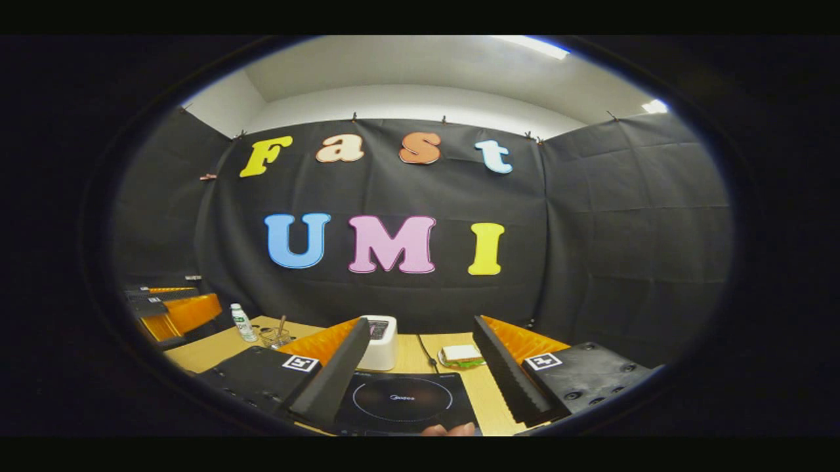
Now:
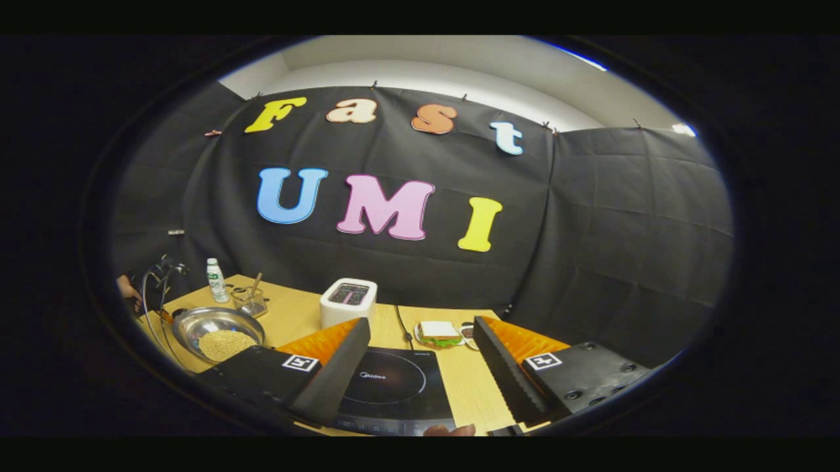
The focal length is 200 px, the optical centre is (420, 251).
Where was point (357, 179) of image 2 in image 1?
[360, 221]
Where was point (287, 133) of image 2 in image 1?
[282, 177]
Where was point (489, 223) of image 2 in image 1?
[495, 246]
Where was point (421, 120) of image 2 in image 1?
[408, 152]
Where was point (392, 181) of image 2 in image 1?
[393, 219]
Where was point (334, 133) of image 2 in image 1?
[327, 174]
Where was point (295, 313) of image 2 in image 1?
hidden
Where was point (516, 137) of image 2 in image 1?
[503, 155]
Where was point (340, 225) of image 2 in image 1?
[351, 266]
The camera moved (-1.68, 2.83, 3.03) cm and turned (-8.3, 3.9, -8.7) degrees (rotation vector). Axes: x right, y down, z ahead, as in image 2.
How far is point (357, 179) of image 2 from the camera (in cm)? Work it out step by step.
In image 1: (360, 221)
Lens distortion: too large to triangulate
Depth by eye ≈ 67.9 cm
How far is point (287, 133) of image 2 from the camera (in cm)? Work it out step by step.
In image 1: (282, 177)
Lens distortion: too large to triangulate
Depth by eye ≈ 57.8 cm
